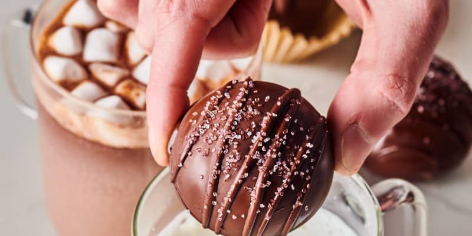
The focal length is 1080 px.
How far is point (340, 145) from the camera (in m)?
0.288
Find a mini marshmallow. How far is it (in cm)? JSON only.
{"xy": [64, 69], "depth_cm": 38.2}
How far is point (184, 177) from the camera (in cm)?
27.9
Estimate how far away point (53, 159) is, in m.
0.383
